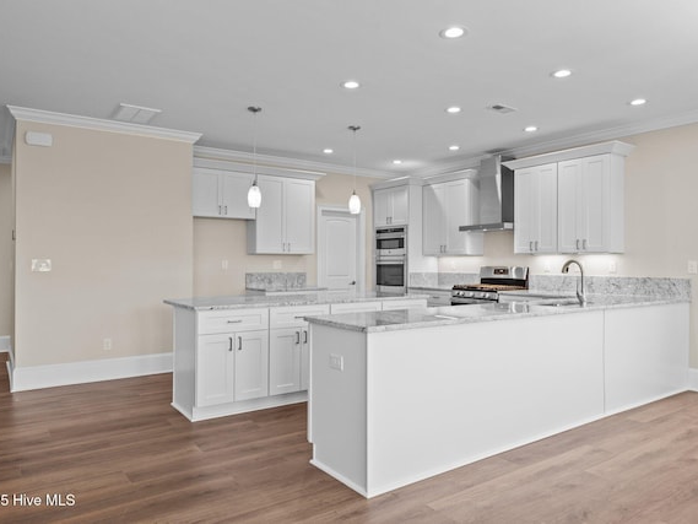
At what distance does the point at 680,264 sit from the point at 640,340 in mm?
1113

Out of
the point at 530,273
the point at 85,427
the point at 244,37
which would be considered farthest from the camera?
the point at 530,273

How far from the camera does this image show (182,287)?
5.73 meters

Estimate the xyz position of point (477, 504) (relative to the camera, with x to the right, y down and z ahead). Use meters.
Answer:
(0.65, 1.22, 2.54)

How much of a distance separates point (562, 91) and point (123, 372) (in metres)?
5.05

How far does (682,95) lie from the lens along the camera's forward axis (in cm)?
425

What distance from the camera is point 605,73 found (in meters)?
3.76

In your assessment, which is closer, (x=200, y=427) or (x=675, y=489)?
(x=675, y=489)

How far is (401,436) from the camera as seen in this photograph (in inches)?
109

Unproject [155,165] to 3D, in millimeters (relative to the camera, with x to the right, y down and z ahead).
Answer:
(-2115, -1057, 5548)

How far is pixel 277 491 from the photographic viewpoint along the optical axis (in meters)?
2.71

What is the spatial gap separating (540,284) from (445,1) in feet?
13.5

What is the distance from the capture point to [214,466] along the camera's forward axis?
9.96ft

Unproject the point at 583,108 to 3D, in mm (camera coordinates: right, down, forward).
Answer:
(2161, -1414, 4636)

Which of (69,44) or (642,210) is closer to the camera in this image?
(69,44)

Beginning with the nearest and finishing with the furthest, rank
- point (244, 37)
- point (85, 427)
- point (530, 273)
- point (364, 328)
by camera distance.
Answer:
1. point (364, 328)
2. point (244, 37)
3. point (85, 427)
4. point (530, 273)

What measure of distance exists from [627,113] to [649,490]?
3.51 m

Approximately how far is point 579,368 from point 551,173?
2.65 meters

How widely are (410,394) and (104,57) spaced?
3065 mm

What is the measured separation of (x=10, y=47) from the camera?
134 inches

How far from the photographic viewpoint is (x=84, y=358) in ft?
17.0

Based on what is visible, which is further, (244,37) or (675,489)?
(244,37)

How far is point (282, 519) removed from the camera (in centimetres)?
240
